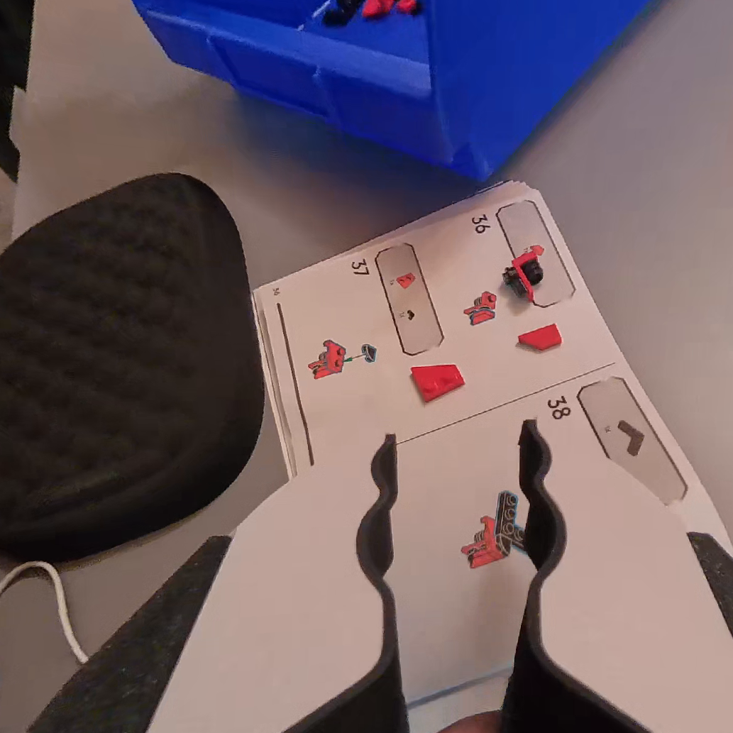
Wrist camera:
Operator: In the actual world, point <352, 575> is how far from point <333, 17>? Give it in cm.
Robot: 35.7
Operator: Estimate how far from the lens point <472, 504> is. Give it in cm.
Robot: 18.5
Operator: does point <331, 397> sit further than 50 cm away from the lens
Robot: No
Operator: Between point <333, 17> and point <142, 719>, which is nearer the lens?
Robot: point <142, 719>
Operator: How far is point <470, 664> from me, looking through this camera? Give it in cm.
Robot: 15.7
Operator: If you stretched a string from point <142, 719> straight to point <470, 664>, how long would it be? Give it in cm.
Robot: 11.9
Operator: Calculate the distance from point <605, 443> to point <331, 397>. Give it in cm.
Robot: 10.7
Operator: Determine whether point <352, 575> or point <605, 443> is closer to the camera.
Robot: point <352, 575>
